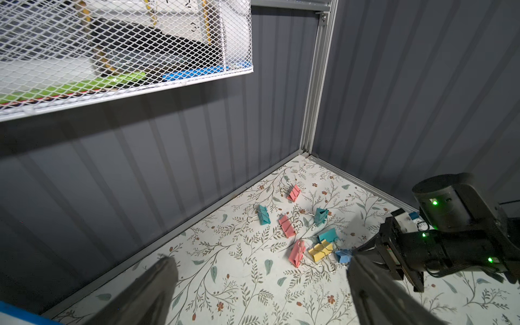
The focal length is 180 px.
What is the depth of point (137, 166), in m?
0.362
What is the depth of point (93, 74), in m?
0.191
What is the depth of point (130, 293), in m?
0.068
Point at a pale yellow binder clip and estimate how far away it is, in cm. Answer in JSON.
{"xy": [322, 248], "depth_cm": 41.4}
